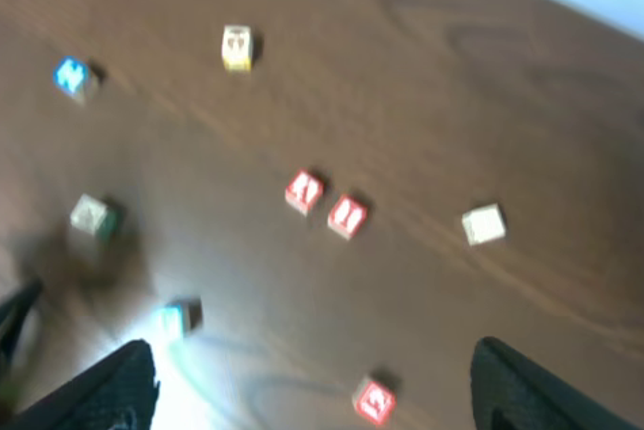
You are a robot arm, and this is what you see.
Input: Vertically in the frame, which direction is the red-faced block at 372,398 from the red-bordered block at 347,215: down or up?
Output: Down.
Input: Is the gripper situated to the left of the red-faced block at 372,398?
Output: Yes.
Input: Left or right: which lateral move takes the gripper toward the red-bordered block at 347,215?
Output: Right.
Input: Will moving the gripper forward by 12 centimetres overshoot the red-faced block at 372,398 at the fingertips?
Output: No.
